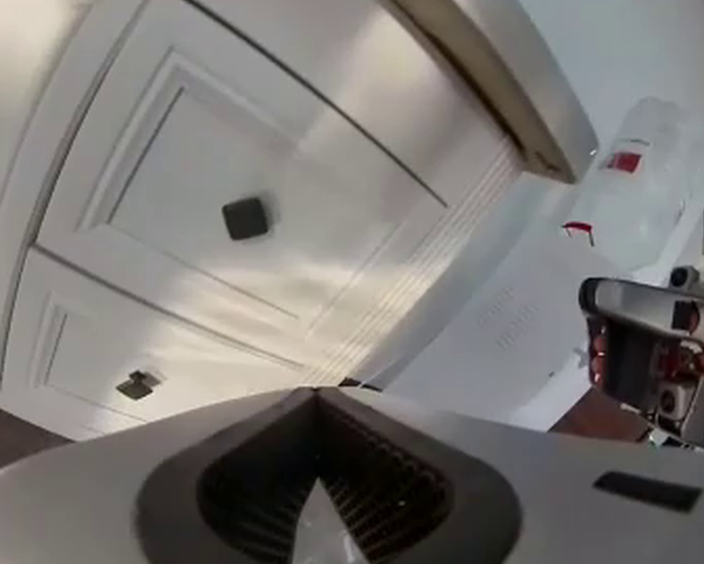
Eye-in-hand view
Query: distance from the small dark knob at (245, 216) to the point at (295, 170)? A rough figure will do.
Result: Around 5 centimeters.
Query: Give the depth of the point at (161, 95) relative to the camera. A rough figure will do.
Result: Maybe 16 centimeters.
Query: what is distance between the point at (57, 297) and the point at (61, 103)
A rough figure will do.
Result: Around 16 centimeters, point to point.
